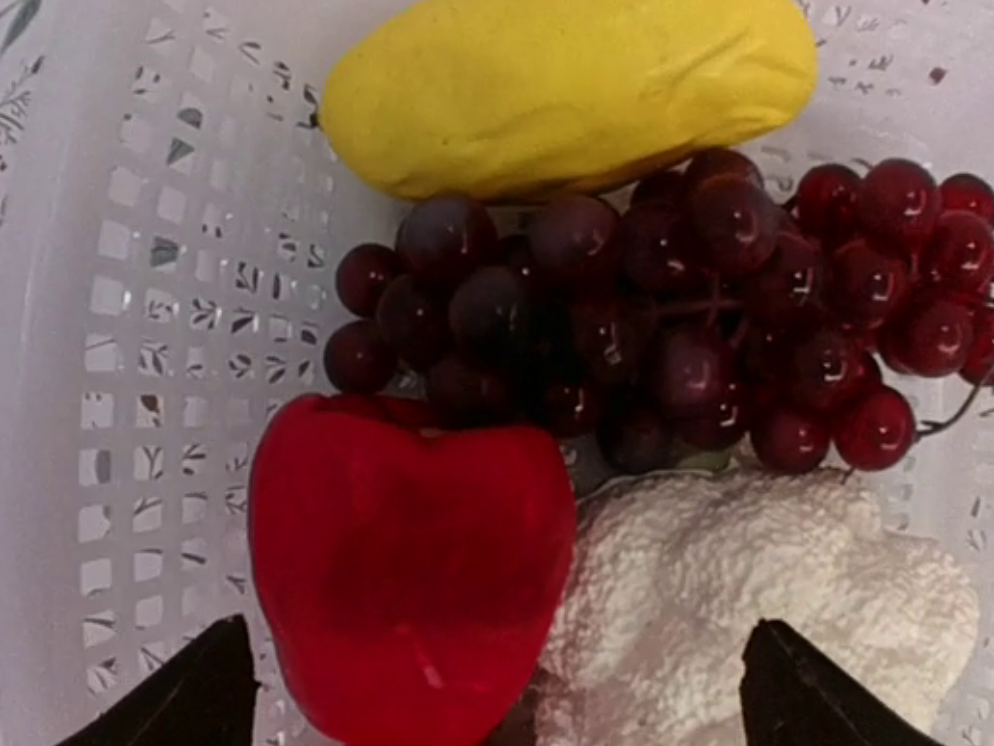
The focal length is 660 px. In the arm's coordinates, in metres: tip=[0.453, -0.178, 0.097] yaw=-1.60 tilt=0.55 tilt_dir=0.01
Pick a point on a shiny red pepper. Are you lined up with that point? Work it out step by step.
Shiny red pepper: at (409, 571)
Spot straight below the gripper: (502, 610)
Error right in the image ~ -0.017 m
Error up in the image ~ 0.008 m
Image right, in the arm's axes = (cos(yaw), sin(yaw)) = (cos(-1.60), sin(-1.60)) = (-0.029, -1.000)
Image up, in the arm's axes = (-sin(yaw), cos(yaw)) = (1.000, -0.029)
Move = error right * image right + error up * image up = -0.017 * (-0.029, -1.000) + 0.008 * (1.000, -0.029) = (0.008, 0.017) m
Target = tip + move = (0.453, -0.178) + (0.008, 0.017) = (0.461, -0.161) m
Length of the move = sqrt(0.008**2 + 0.017**2) = 0.019 m
Lined up (within 0.02 m)? 0.019 < 0.02, so yes
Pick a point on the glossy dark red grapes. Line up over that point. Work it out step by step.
Glossy dark red grapes: at (696, 328)
Spot straight below the gripper: (502, 610)
Error right in the image ~ 0.041 m
Error up in the image ~ 0.055 m
Image right, in the arm's axes = (cos(yaw), sin(yaw)) = (cos(-1.60), sin(-1.60)) = (-0.029, -1.000)
Image up, in the arm's axes = (-sin(yaw), cos(yaw)) = (1.000, -0.029)
Move = error right * image right + error up * image up = 0.041 * (-0.029, -1.000) + 0.055 * (1.000, -0.029) = (0.054, -0.043) m
Target = tip + move = (0.453, -0.178) + (0.054, -0.043) = (0.507, -0.221) m
Length of the move = sqrt(0.054**2 + (-0.043)**2) = 0.069 m
Lined up to begin with (within 0.02 m)? 0.069 >= 0.02, so no
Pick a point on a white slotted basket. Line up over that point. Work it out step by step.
White slotted basket: at (120, 359)
Spot straight below the gripper: (502, 610)
Error right in the image ~ -0.071 m
Error up in the image ~ 0.048 m
Image right, in the arm's axes = (cos(yaw), sin(yaw)) = (cos(-1.60), sin(-1.60)) = (-0.029, -1.000)
Image up, in the arm's axes = (-sin(yaw), cos(yaw)) = (1.000, -0.029)
Move = error right * image right + error up * image up = -0.071 * (-0.029, -1.000) + 0.048 * (1.000, -0.029) = (0.050, 0.070) m
Target = tip + move = (0.453, -0.178) + (0.050, 0.070) = (0.503, -0.108) m
Length of the move = sqrt(0.050**2 + 0.070**2) = 0.086 m
Lined up to begin with (within 0.02 m)? 0.086 >= 0.02, so no
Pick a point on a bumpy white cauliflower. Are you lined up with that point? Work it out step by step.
Bumpy white cauliflower: at (692, 588)
Spot straight below the gripper: (502, 610)
Error right in the image ~ 0.039 m
Error up in the image ~ 0.001 m
Image right, in the arm's axes = (cos(yaw), sin(yaw)) = (cos(-1.60), sin(-1.60)) = (-0.029, -1.000)
Image up, in the arm's axes = (-sin(yaw), cos(yaw)) = (1.000, -0.029)
Move = error right * image right + error up * image up = 0.039 * (-0.029, -1.000) + 0.001 * (1.000, -0.029) = (0.000, -0.039) m
Target = tip + move = (0.453, -0.178) + (0.000, -0.039) = (0.453, -0.217) m
Length of the move = sqrt(0.000**2 + (-0.039)**2) = 0.039 m
Lined up (within 0.02 m)? 0.039 >= 0.02, so no
